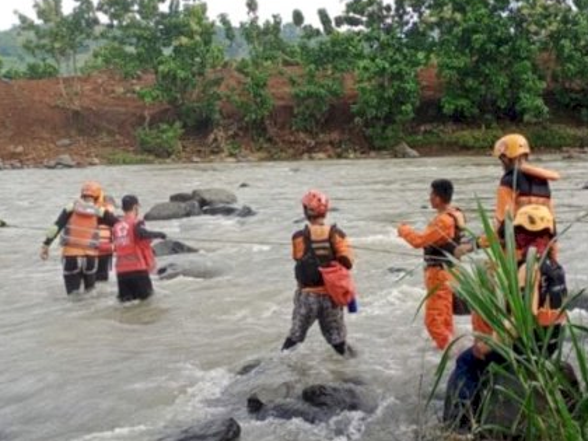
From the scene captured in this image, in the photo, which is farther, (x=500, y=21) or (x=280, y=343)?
(x=500, y=21)

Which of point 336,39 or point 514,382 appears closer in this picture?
point 514,382

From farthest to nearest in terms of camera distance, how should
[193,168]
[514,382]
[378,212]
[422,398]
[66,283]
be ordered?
[193,168]
[378,212]
[66,283]
[422,398]
[514,382]

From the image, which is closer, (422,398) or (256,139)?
(422,398)

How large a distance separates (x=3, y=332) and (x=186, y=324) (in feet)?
6.78

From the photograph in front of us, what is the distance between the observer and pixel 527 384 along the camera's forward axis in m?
3.69

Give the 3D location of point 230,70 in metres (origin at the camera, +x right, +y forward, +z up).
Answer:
(-3.17, 41.56, 7.45)

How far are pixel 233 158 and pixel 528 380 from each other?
3247 cm

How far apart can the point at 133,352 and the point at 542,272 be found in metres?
4.46

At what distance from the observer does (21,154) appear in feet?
119

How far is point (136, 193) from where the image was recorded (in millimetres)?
24257

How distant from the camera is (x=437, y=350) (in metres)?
7.75

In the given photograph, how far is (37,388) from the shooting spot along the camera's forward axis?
24.5 ft

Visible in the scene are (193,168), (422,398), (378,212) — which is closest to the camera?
(422,398)

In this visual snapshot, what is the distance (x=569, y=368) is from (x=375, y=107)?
30.1m

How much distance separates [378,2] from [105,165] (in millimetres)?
13677

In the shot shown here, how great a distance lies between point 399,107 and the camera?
34.9 meters

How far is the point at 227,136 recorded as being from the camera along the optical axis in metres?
38.1

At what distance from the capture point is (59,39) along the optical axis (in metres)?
37.7

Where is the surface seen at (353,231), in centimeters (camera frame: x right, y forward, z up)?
(112, 1569, -21)

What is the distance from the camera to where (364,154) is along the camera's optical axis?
1364 inches

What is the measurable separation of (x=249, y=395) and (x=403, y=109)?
28.4 m

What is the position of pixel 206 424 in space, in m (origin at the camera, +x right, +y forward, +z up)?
(-0.64, 6.15, -1.50)
